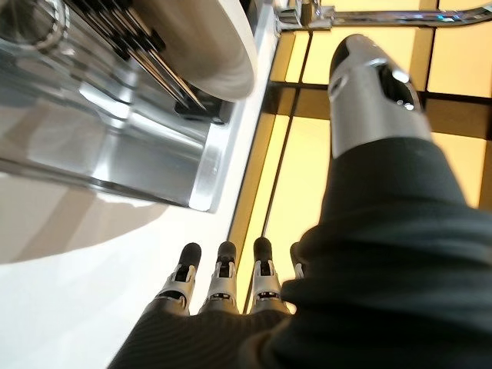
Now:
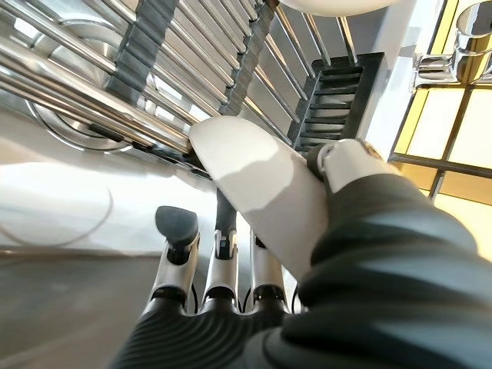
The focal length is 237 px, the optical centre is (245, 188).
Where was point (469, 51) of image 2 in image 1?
out of view
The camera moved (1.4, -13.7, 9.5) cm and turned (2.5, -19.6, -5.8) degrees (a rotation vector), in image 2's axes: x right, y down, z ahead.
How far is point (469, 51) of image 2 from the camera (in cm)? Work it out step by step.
Same point in image 1: out of view, so can't triangulate
Depth by eye ≈ 27.5 cm
